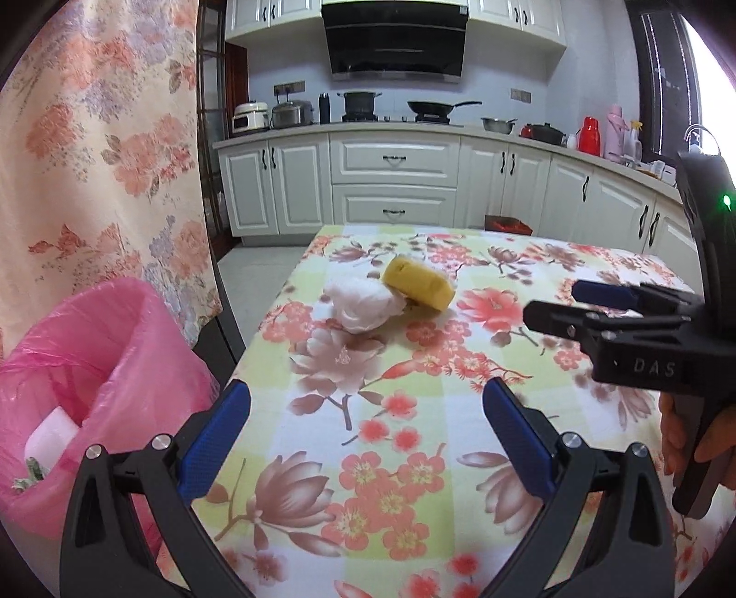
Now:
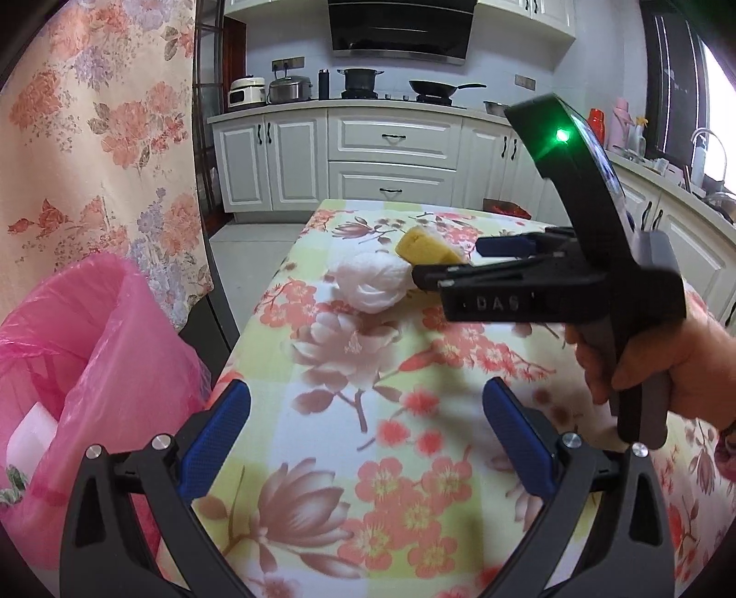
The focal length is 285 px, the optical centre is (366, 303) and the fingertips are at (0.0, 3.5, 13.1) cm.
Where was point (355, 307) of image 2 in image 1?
[344, 326]
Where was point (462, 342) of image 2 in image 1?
[441, 352]
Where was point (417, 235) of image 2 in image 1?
[403, 263]
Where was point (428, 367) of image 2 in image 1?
[408, 375]
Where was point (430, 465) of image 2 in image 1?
[406, 459]
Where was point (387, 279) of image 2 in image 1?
[370, 306]
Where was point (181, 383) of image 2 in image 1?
[193, 393]
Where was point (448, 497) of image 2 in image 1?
[421, 487]
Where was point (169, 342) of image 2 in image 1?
[182, 357]
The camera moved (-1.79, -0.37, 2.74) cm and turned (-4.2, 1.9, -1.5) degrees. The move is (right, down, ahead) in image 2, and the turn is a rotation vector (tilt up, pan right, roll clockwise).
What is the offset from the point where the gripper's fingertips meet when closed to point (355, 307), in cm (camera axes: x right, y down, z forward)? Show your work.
Match in image 1: (344, 326)
Lens distortion: small
Without the rotation = (344, 326) rotated by (4.2, -1.9, 1.5) degrees = (334, 304)
Disparity in x = 334 − 355 = -21 px
Pixels from centre = 334 − 366 = -32 px
Depth = (focal length × move right − pixels from centre × move ahead) / disparity = (285 × (-1.79) − (-32) × 2.74) / (-21) = (-510.15 − (-87.68)) / (-21) = -422.47 / (-21) = 20.1 cm
Right of the camera = (x − centre x) × depth / focal length = (355 − 366) × 20.1 / 285 = -0.8 cm
Down from the camera = (y − centre y) × depth / focal length = (307 − 303) × 20.1 / 285 = 0.3 cm
Offset = (right, down, depth) − fingertips = (-0.8, 0.3, 20.1) − (0.0, 3.5, 13.1) = (-0.8, -3.2, 7.0) cm
Would closing now pinch that exact spot? no
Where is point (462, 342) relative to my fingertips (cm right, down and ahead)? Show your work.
Match in image 1: (441, 352)
Lens distortion: small
Without the rotation = (441, 352) rotated by (4.2, -1.9, 1.5) degrees = (429, 332)
Disparity in x = 429 − 462 = -33 px
Pixels from centre = 429 − 366 = 63 px
Depth = (focal length × move right − pixels from centre × move ahead) / disparity = (285 × (-1.79) − 63 × 2.74) / (-33) = (-510.15 − 172.62) / (-33) = -682.77 / (-33) = 20.7 cm
Right of the camera ≈ 7.3 cm
Down from the camera ≈ 3.0 cm
Offset = (right, down, depth) − fingertips = (7.3, 3.0, 20.7) − (0.0, 3.5, 13.1) = (7.3, -0.5, 7.6) cm
Would closing now pinch that exact spot? no
